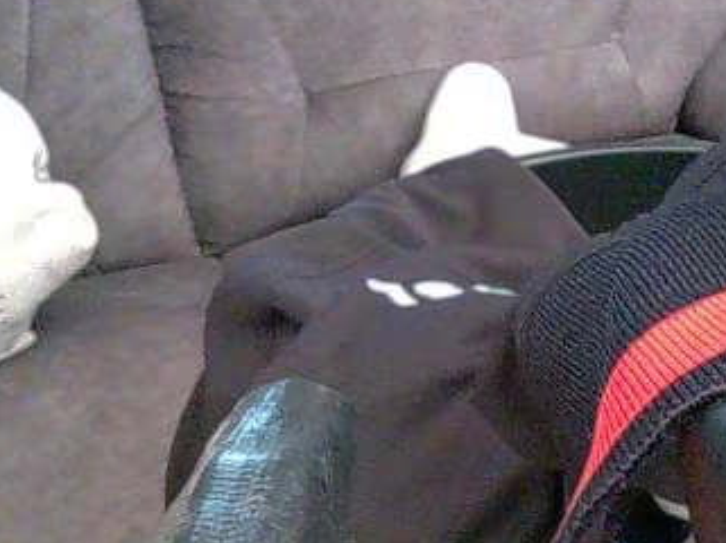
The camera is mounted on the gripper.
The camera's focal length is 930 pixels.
For this image, is the camera closer to the surface at (x=28, y=467) or not, when compared with the surface at (x=663, y=263)? -> nope
Distance from camera to the surface at (x=202, y=268): does it exceed 1.8 metres? -> nope
Based on this photo, what's the distance between the surface at (x=28, y=467) and the surface at (x=295, y=498)? Answer in meters. -> I get 0.720 metres.
Please report how much more distance separates the camera from the surface at (x=159, y=35) than from the surface at (x=295, y=498). Answer in meters. -> 0.992 metres farther.
Quick one: depth of the surface at (x=206, y=218)? Answer in meters. -> The depth is 1.065 metres.
Guess how far the surface at (x=487, y=100) is from the lens. Answer in meters. -> About 1.056 metres.
The surface at (x=487, y=100) to the surface at (x=202, y=268), how far? Answer in meters. -> 0.369 metres or so.
